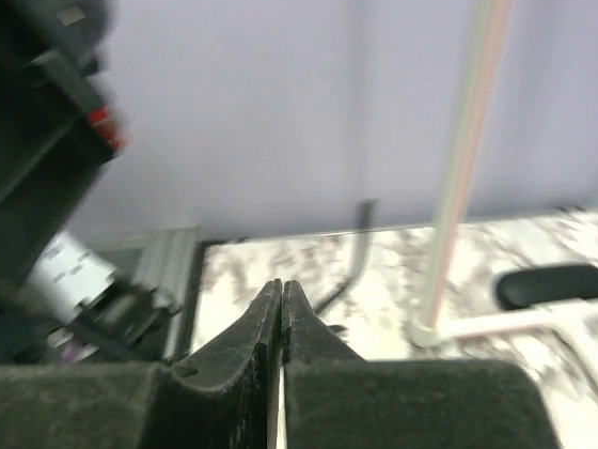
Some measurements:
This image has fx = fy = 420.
[request] please estimate depth for the spot at pixel (134, 94)
Measure in mm.
[reply] Roughly 620 mm from the viewpoint.
[request] Am I right that the spot at pixel (163, 72) is closer to the camera than the spot at pixel (190, 227), or not? Write 1 for yes and 0 for no.
[reply] 1
[request] How far is it from the spot at pixel (82, 46) over to the spot at pixel (446, 213), in mm?
[reply] About 328 mm, straight-line.
[request] Please report the distance between the lens and the spot at pixel (446, 213). Measure in mm.
[reply] 405 mm, roughly.
[request] Where along the depth axis is the spot at pixel (593, 81), counting from the camera, in mm?
[reply] Depth: 652 mm.
[request] depth from camera for the spot at pixel (82, 46)
Measure in mm.
[reply] That's 210 mm.
[request] Give the depth of the spot at pixel (463, 319) relative to the camera. Measure in mm.
[reply] It's roughly 584 mm from the lens.
[request] What is the direct line distance between the spot at pixel (190, 227) and the spot at pixel (593, 81), in mm?
[reply] 712 mm
